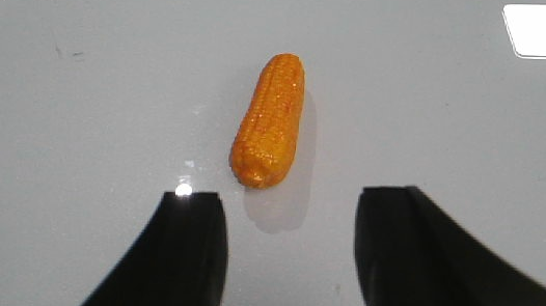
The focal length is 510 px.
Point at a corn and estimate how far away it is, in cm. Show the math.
Location: (265, 142)
Opposite edges: (247, 111), (298, 131)
Apparent size = sqrt((298 - 247)**2 + (131 - 111)**2) = 55 px
Actual size ~ 4.2 cm
Distance = focal length * actual size / apparent size = 510 * 4.2 / 55 = 38.9 cm
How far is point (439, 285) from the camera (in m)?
0.085
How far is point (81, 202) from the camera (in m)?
0.390
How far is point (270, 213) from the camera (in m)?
0.379
